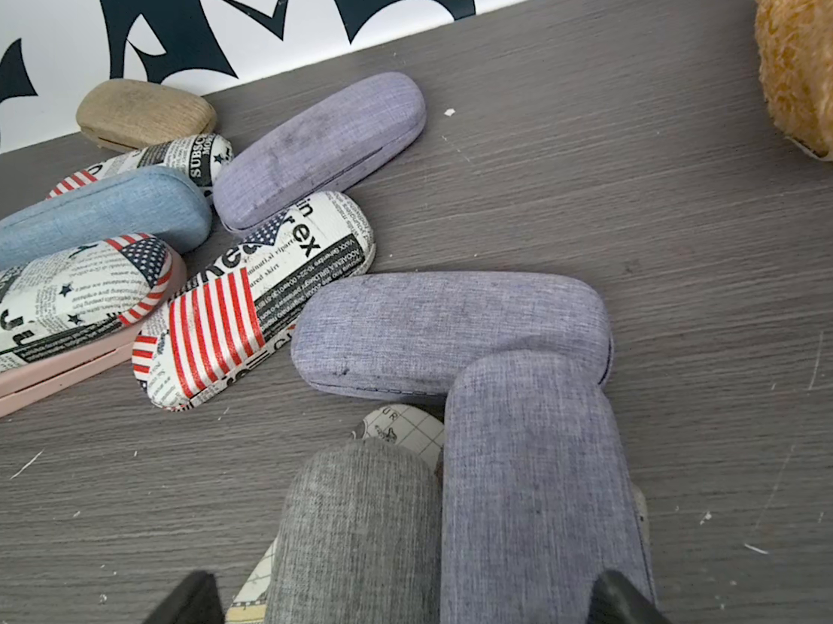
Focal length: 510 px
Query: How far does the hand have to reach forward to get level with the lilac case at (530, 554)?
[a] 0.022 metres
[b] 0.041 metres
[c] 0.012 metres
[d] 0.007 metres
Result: b
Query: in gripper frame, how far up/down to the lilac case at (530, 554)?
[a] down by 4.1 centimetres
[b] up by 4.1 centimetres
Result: a
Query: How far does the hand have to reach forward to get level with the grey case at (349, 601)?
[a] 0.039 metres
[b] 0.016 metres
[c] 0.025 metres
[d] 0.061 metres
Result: a
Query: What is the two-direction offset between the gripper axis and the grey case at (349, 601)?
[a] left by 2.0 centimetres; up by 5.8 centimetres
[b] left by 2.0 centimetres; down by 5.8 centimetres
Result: b
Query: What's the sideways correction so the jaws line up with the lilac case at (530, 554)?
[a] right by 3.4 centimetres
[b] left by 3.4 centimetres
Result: a
